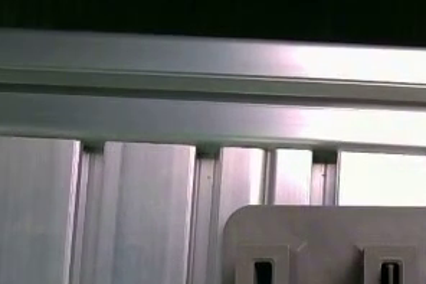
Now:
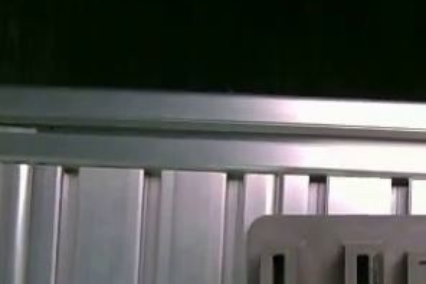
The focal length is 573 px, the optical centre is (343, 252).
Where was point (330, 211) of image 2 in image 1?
[341, 200]
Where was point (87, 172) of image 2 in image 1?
[1, 143]
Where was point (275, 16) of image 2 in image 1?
[285, 15]
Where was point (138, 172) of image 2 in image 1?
[73, 144]
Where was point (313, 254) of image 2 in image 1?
[315, 261]
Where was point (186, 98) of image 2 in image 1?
[142, 41]
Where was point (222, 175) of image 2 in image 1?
[189, 149]
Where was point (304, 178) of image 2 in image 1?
[305, 154]
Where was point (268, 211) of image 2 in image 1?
[253, 199]
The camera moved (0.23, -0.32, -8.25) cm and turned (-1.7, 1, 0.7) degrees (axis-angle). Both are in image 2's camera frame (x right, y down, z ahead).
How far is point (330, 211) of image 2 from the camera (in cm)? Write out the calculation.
Same point in image 1: (341, 200)
Lens distortion: small
Without the rotation = (341, 200) rotated by (1.7, -1, -0.7) degrees = (330, 183)
Shift in y = 183 - 211 = -28 px
Pixels from centre = 183 - 252 = -69 px
Depth = (focal length * move down - pixels from centre * move ahead) / shift = (573 * (-0.32) - (-69) * (-8.25)) / (-28) = (-183.36 - 569.25) / (-28) = -752.61 / (-28) = 26.9 cm
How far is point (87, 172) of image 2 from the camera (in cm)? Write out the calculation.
Same point in image 1: (1, 143)
Lens distortion: too large to triangulate
Estimated depth: about 27.1 cm
